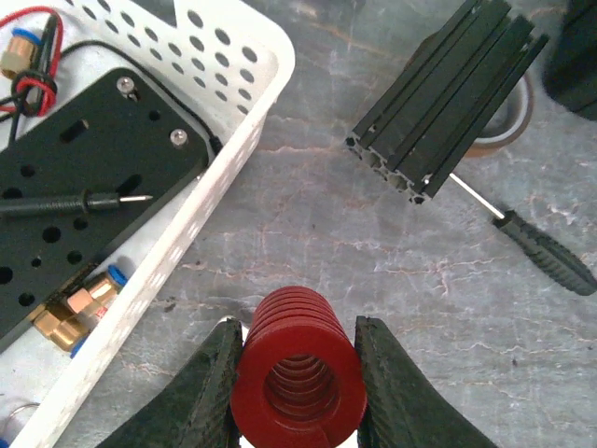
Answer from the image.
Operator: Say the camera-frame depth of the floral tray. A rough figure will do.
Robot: not in the image
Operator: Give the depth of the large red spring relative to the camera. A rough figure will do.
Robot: 84 mm
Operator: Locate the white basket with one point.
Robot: (238,140)
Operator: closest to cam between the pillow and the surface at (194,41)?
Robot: not visible
